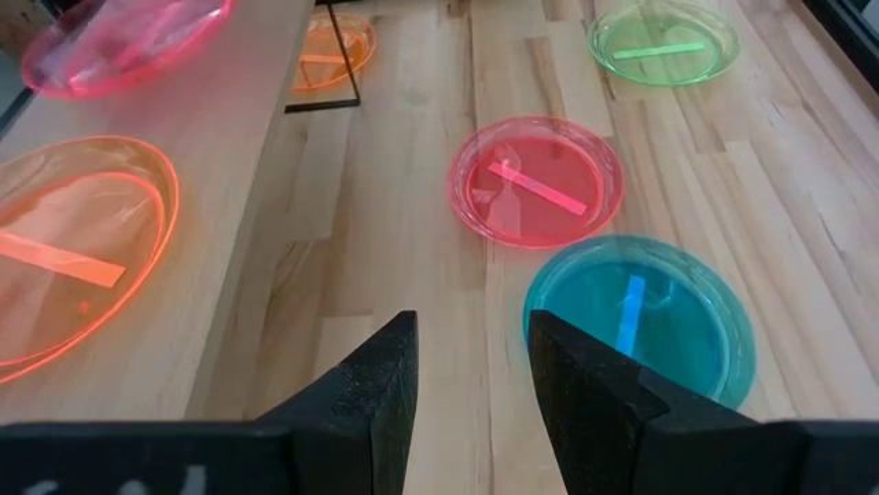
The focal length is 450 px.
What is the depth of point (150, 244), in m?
0.237
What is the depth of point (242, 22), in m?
0.354
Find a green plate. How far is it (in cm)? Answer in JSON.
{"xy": [664, 41], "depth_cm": 51.3}
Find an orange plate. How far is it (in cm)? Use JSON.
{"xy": [89, 193], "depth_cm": 26.2}
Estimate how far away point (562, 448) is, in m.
0.085
